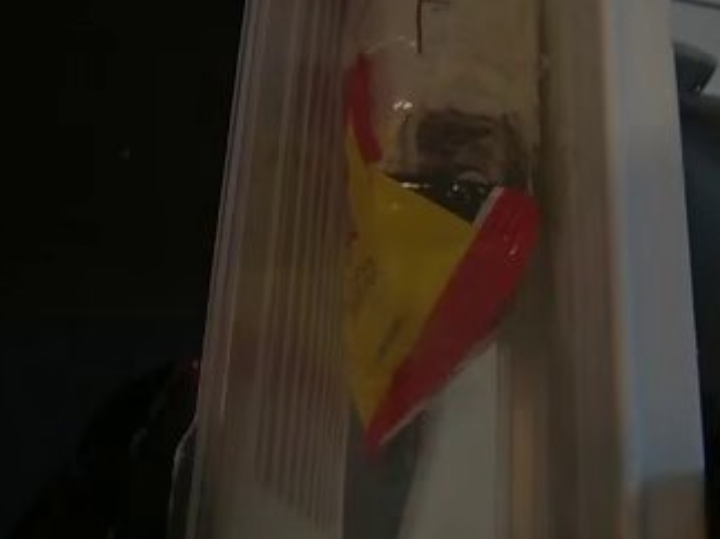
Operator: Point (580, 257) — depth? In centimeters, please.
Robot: 10.7
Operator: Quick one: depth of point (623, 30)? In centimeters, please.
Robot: 11.4
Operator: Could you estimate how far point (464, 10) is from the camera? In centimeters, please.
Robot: 13.2
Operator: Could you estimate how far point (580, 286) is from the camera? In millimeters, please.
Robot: 105
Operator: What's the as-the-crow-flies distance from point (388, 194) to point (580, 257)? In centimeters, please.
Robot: 2.8
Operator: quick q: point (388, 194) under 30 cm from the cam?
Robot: Yep.
